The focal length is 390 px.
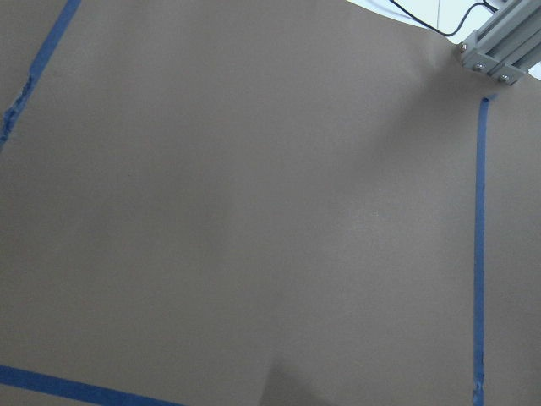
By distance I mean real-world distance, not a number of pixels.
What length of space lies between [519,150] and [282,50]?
260 millimetres

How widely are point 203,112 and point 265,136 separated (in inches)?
2.16

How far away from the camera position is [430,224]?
34.2 cm

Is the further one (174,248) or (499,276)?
(499,276)

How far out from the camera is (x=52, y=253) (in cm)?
26.1

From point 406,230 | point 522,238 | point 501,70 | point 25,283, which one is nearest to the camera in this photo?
point 25,283

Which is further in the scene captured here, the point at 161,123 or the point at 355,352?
the point at 161,123

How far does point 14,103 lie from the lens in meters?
0.285

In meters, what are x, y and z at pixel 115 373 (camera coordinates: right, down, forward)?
(-0.098, 0.106, 0.248)

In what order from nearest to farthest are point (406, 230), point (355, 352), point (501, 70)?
point (355, 352)
point (406, 230)
point (501, 70)

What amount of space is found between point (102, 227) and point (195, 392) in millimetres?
127

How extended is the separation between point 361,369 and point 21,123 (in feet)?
0.992

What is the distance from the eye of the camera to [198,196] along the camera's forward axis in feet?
0.977

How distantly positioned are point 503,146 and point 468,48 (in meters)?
0.110

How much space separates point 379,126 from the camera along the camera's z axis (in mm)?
363

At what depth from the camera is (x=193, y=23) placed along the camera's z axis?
34.7 centimetres

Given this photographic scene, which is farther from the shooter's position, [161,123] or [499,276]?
[499,276]

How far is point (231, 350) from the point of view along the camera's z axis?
269mm

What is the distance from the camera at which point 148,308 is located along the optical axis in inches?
10.42

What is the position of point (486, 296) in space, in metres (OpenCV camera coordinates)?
(0.183, 0.077, 0.333)

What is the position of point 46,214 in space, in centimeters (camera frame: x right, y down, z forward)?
(-15.3, 0.6, 26.7)

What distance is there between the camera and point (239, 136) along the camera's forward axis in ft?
1.059

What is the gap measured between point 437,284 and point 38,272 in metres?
0.298
